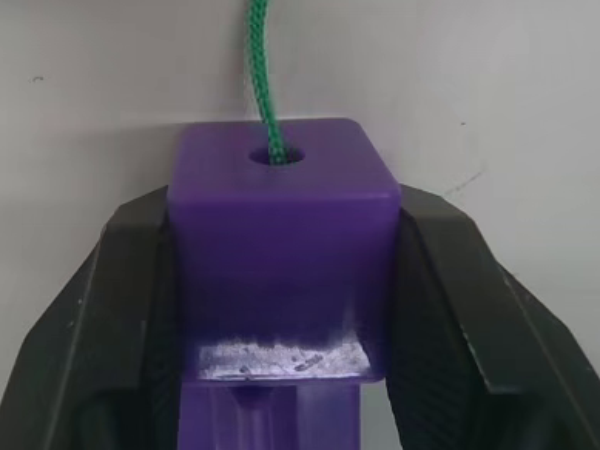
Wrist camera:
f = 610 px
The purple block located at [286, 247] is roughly 3 cm across.
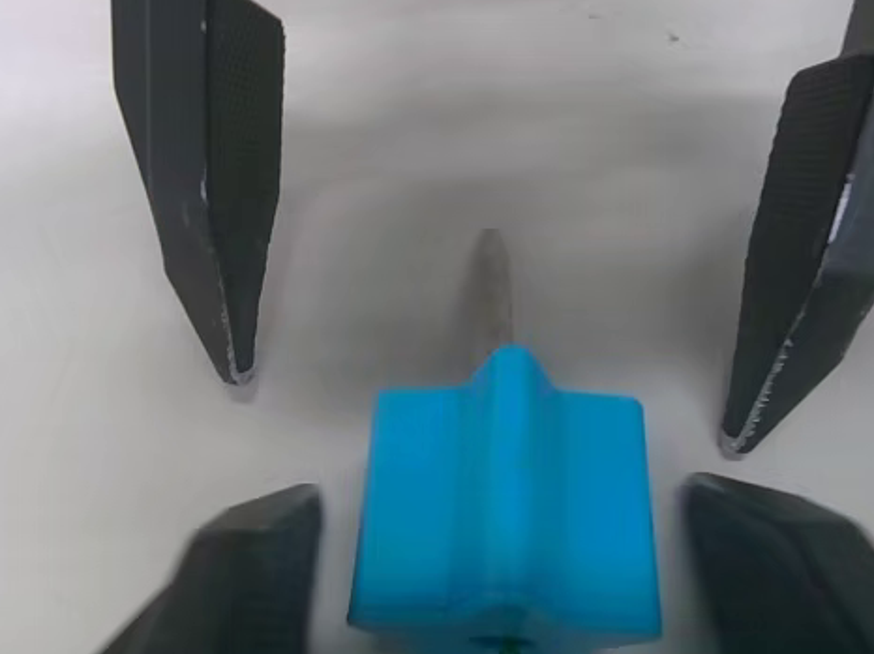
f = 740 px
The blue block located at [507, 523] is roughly 3 cm across.
